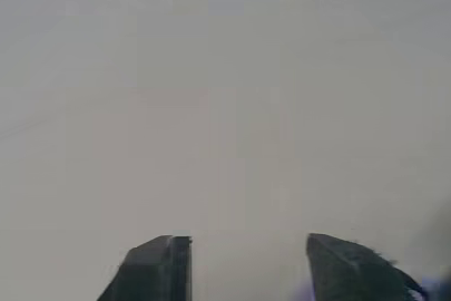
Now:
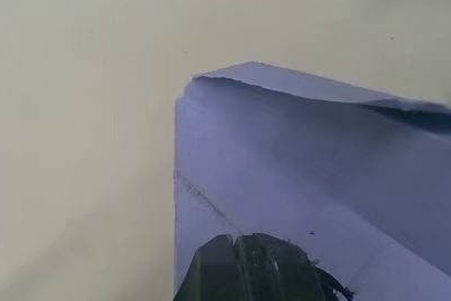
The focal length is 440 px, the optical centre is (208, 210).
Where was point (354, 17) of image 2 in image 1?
[420, 214]
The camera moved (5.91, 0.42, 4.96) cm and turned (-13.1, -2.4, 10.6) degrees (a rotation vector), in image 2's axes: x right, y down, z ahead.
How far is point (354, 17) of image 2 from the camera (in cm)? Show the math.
In image 1: (420, 214)
Lens distortion: small
Corrected for the turn = (420, 214) rotated by (13.1, 2.4, -10.6) degrees = (439, 68)
Shift in x = 439 - 354 = 85 px
Pixels from centre = 439 - 208 = 231 px
Depth = (focal length * move right - pixels from centre * move ahead) / shift = (440 * 5.91 - 231 * 4.96) / 85 = (2600.4 - 1145.76) / 85 = 1454.64 / 85 = 17.1 cm
